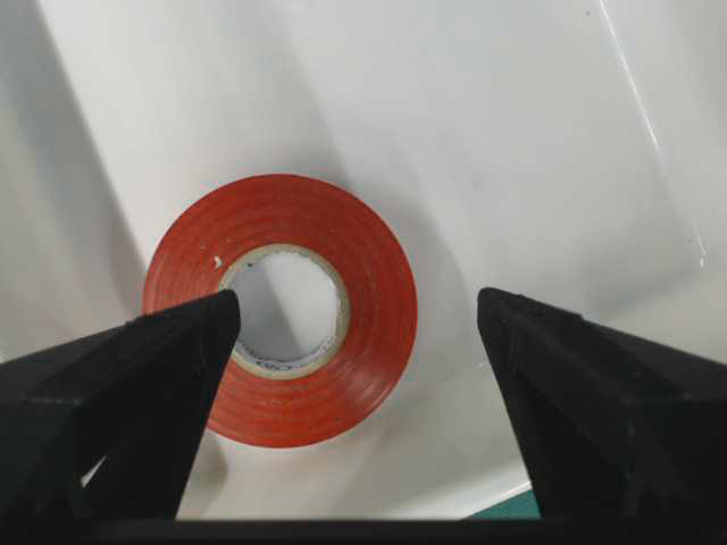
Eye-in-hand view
Along the viewing direction, how far away is the point at (259, 253)? Measure in millimeters.
198 mm, roughly.
How far into the scene is the point at (402, 300), counting from the camera? Measure in millimeters.
205 mm from the camera.
From the camera, how far is the point at (211, 164)? Measure in millimeters.
Roughly 217 mm.
Depth reading at the point at (52, 447)? Measure in millimeters.
About 82 mm from the camera.
